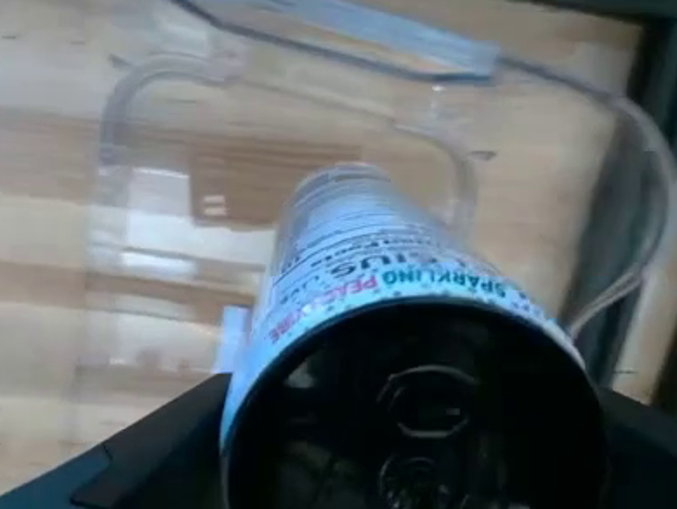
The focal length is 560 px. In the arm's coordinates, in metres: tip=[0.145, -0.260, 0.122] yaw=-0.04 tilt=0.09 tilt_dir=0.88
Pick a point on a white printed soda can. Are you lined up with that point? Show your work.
White printed soda can: pixel (414, 402)
Where the gripper would land: (399, 392)
Error right in the image ≈ -0.001 m
Error up in the image ≈ 0.011 m
Image right, in the arm's axes = (cos(yaw), sin(yaw)) = (cos(-0.04), sin(-0.04)) = (0.999, -0.040)
Image up, in the arm's axes = (-sin(yaw), cos(yaw)) = (0.040, 0.999)
Move = error right × image right + error up × image up = -0.001 × (0.999, -0.040) + 0.011 × (0.040, 0.999) = (-0.001, 0.011) m
Goal = tip + move = (0.145, -0.260) + (-0.001, 0.011) = (0.144, -0.249) m
Distance to move = √((-0.001)² + 0.011²) = 0.011 m
Lined up (within 0.02 m)? 0.011 < 0.02, so yes
